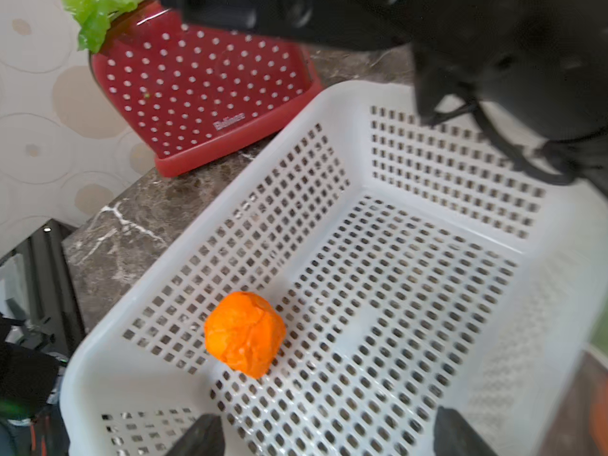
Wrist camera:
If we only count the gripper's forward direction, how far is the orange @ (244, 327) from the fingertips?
5.7 in

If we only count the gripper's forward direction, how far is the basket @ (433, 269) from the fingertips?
7.9 in

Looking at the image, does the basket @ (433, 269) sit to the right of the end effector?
yes

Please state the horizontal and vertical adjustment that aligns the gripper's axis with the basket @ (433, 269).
right 3.8 in; down 2.6 in

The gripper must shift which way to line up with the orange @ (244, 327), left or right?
left

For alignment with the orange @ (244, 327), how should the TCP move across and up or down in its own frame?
left 2.8 in; down 3.4 in

